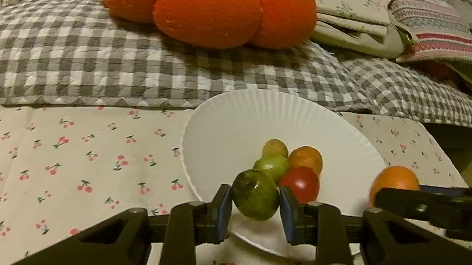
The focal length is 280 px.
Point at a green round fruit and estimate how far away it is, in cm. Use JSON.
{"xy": [256, 199], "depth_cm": 14.7}
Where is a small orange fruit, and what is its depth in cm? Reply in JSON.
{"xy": [306, 156], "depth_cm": 26.8}
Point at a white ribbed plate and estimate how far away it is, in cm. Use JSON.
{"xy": [227, 129], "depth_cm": 28.2}
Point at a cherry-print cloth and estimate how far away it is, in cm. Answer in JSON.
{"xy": [45, 174], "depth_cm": 19.6}
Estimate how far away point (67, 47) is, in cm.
26.4
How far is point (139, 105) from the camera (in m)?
0.292
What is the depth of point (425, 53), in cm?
55.4
